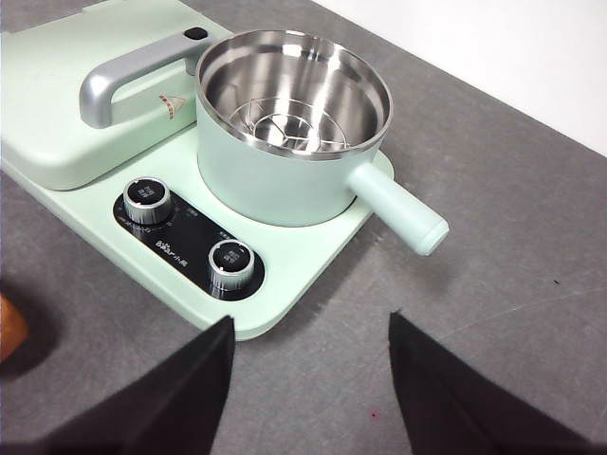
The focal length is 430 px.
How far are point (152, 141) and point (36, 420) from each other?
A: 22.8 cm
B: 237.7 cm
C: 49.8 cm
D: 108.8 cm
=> A
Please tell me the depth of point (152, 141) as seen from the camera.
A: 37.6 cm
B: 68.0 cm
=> A
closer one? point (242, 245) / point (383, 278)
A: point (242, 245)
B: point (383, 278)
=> A
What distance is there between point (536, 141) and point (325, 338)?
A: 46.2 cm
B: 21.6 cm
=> A
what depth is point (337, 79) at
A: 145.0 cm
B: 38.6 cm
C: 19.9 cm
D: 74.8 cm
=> B
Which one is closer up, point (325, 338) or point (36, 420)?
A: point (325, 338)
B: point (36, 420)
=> B
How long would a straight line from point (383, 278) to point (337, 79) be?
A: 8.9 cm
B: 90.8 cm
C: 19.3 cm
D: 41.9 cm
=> C
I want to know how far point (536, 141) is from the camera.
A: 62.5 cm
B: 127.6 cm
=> A
